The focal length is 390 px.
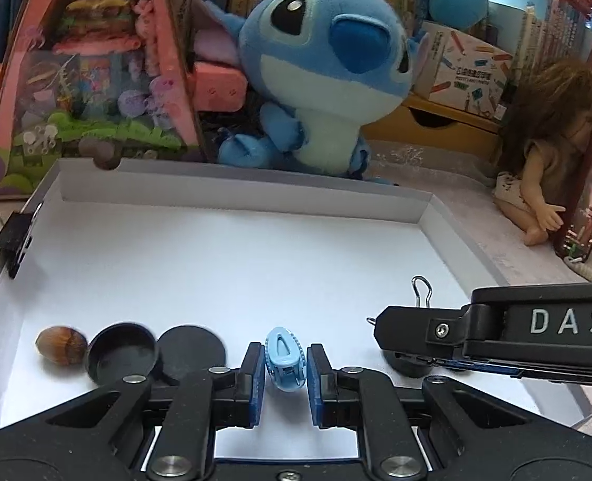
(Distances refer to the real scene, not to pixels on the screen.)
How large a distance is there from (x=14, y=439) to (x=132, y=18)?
10.03 inches

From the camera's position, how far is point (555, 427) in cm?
6.1

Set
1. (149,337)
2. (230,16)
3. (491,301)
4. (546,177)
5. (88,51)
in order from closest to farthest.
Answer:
(491,301) → (149,337) → (88,51) → (230,16) → (546,177)

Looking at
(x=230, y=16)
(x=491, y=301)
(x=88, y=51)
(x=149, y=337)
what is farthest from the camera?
(x=230, y=16)

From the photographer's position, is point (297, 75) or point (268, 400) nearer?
point (268, 400)

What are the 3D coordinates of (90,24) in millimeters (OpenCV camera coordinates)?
(-138, -149, 210)

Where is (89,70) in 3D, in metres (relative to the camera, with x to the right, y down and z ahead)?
(-0.144, -0.121, 0.229)

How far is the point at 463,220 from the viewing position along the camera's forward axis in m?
0.380

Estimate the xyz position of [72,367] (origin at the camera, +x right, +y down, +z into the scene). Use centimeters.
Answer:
(-10.1, 5.6, 14.9)

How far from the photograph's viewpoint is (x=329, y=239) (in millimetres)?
285

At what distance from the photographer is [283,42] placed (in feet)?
0.843

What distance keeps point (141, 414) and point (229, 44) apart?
28.9 cm

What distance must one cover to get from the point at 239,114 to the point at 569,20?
21.26 inches

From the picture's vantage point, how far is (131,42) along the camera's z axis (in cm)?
22.7

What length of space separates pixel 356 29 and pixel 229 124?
0.125 metres

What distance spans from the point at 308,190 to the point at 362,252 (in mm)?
62

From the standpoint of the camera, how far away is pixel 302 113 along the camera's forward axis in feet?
0.956

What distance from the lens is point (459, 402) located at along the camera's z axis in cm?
8.6

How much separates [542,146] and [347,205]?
29.2 cm

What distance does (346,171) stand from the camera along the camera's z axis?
1.041 feet

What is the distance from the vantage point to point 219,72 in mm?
281

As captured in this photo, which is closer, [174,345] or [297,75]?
[174,345]

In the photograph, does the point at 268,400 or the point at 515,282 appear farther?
the point at 515,282
